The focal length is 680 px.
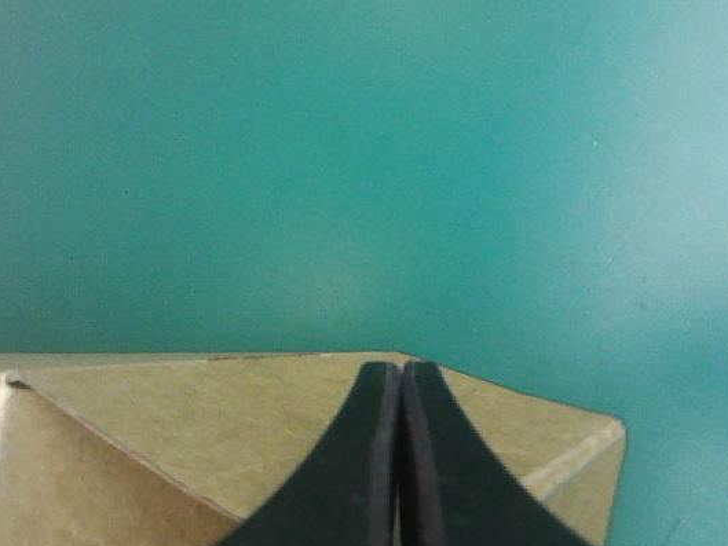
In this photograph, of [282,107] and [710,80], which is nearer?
[710,80]

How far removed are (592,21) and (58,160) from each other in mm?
328

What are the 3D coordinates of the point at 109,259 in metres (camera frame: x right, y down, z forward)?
(-0.148, -0.008, 0.405)

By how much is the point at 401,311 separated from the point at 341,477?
0.751ft

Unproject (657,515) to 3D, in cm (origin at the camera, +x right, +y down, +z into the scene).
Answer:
(10.8, 8.9, 25.5)

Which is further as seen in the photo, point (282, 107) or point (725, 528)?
point (282, 107)

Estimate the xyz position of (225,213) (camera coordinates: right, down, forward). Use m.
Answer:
(-0.074, -0.032, 0.364)

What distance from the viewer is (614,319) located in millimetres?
264

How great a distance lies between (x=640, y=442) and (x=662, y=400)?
0.059 ft

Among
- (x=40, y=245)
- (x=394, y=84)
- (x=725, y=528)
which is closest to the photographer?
(x=725, y=528)

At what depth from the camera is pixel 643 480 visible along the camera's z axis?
25.8cm

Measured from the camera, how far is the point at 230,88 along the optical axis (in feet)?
1.200

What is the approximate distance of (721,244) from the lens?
0.245 metres

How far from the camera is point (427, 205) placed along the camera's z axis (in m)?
0.306

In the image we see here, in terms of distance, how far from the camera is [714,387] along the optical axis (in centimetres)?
24.6

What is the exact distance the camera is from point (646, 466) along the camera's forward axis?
0.844 feet

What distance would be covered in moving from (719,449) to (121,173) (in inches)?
13.19

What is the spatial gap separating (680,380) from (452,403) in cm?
18.2

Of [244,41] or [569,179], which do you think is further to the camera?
[244,41]

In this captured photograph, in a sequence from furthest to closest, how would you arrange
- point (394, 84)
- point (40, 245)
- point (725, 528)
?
point (40, 245) > point (394, 84) > point (725, 528)

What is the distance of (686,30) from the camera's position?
0.252 m

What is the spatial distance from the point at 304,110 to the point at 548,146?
0.127 m

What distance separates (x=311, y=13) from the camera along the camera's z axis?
341mm
